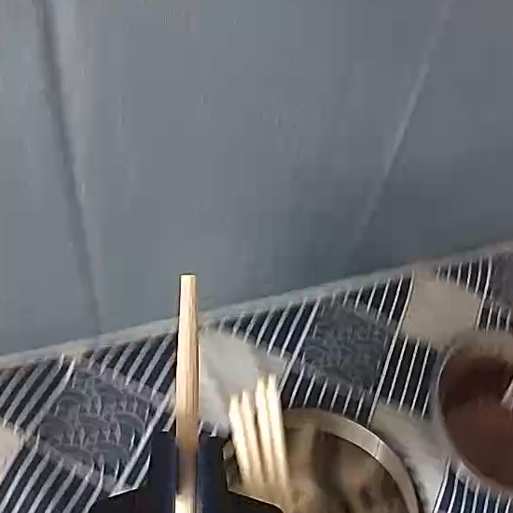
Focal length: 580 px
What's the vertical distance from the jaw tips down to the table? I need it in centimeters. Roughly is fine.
The tips are 26 cm up.
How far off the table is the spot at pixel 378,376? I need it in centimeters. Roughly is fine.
Its height is 0 cm.
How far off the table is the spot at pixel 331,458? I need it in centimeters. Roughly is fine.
Its height is 14 cm.
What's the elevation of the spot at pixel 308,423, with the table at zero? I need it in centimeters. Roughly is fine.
It's 15 cm up.
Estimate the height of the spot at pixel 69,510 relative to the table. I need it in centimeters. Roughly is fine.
Its height is 0 cm.
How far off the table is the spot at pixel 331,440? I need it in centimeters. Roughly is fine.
Its height is 15 cm.
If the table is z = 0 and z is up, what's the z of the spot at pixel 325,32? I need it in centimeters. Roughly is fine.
It's 25 cm up.
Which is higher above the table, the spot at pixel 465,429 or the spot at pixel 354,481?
It's the spot at pixel 354,481.
